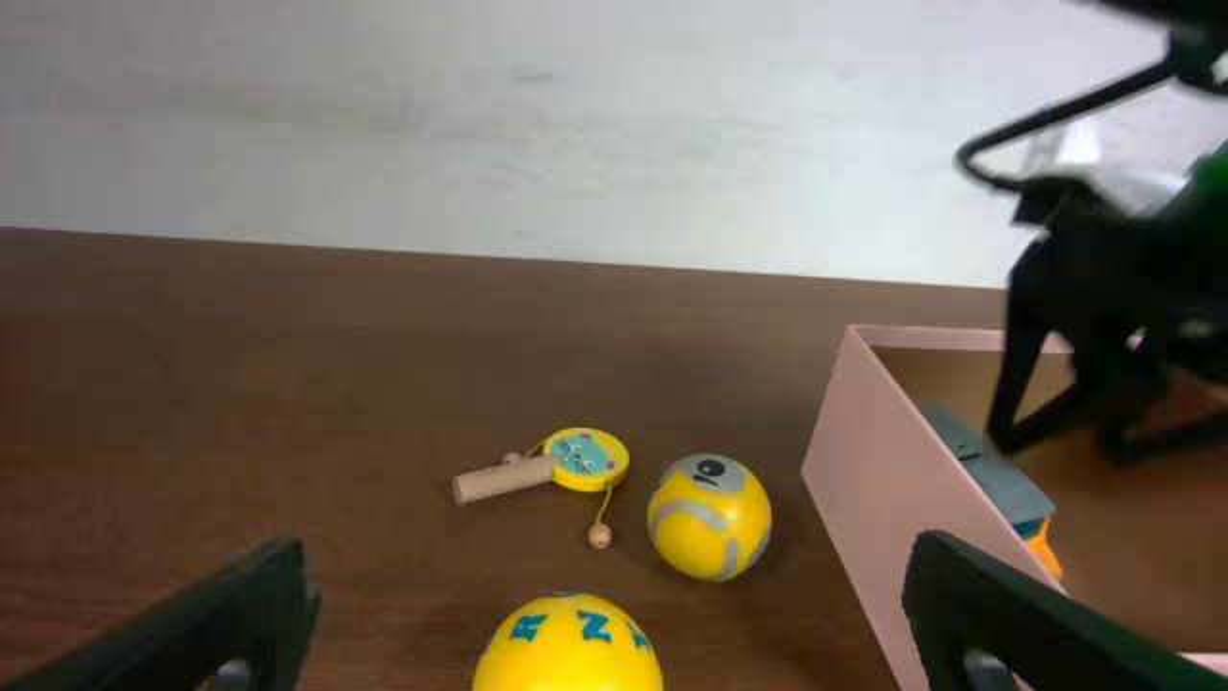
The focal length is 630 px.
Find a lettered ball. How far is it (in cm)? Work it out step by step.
Position in the image: (710, 509)
Endpoints: (681, 571), (740, 463)
Size in pixels = √((740 - 681)² + (571 - 463)²) = 123 px
Physical size ≈ 5.5 cm
Distance from the camera = focal length · physical size / size in pixels = 630 · 5.5 / 123 = 28.2 cm
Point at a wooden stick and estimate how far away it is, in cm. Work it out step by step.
Position in the image: (505, 478)
Endpoints: (453, 491), (557, 465)
Size in pixels = √((557 - 453)² + (491 - 465)²) = 107 px
Physical size ≈ 5.8 cm
Distance from the camera = focal length · physical size / size in pixels = 630 · 5.8 / 107 = 34.1 cm
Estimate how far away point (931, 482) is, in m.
0.24
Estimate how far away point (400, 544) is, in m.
0.30
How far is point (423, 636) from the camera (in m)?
0.26
